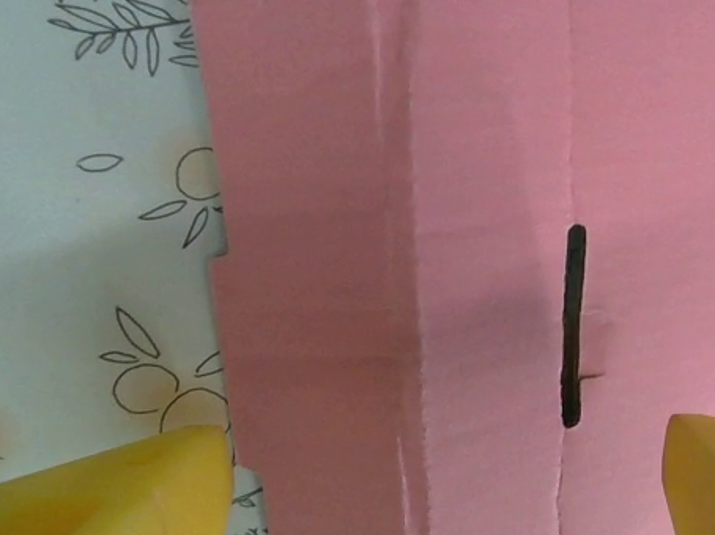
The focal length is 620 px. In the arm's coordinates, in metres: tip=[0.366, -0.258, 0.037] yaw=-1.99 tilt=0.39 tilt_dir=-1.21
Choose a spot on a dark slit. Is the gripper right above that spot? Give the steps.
Dark slit: at (572, 326)
Going straight down, the gripper lands at: (427, 418)
Offset right in the picture ~ 0.027 m
Offset up in the picture ~ 0.013 m
Picture right, in the arm's axes = (cos(yaw), sin(yaw)) = (cos(-1.99), sin(-1.99)) = (-0.407, -0.913)
Picture up, in the arm's axes = (-sin(yaw), cos(yaw)) = (0.913, -0.407)
Move = offset right * picture right + offset up * picture up = 0.027 * (-0.407, -0.913) + 0.013 * (0.913, -0.407) = (0.001, -0.030) m
New position = tip + move = (0.366, -0.258) + (0.001, -0.030) = (0.367, -0.288) m
Distance to move = sqrt(0.001**2 + (-0.030)**2) = 0.030 m
Lined up (within 0.02 m)? 0.030 >= 0.02, so no
